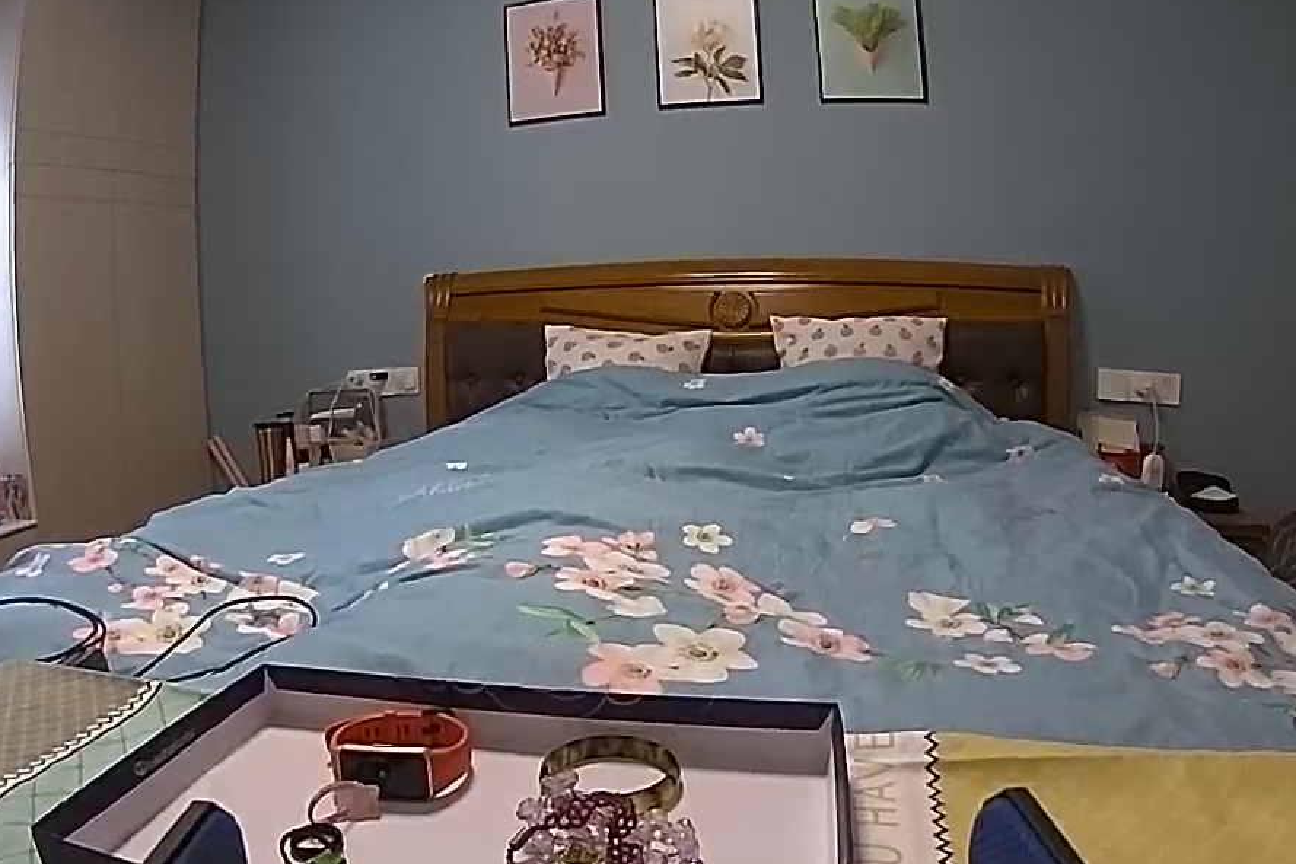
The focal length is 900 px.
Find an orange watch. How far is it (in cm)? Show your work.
Pixel: (398, 751)
Edges: (330, 756), (471, 756)
Size in pixels = 471 - 330 = 141 px
Actual size ≈ 6.3 cm
Distance = focal length * actual size / size in pixels = 900 * 6.3 / 141 = 40.2 cm
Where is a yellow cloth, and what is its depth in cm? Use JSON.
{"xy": [1257, 837], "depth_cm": 29.3}
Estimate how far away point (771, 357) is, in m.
2.22
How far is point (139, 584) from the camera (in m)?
1.04
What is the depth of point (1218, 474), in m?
2.10
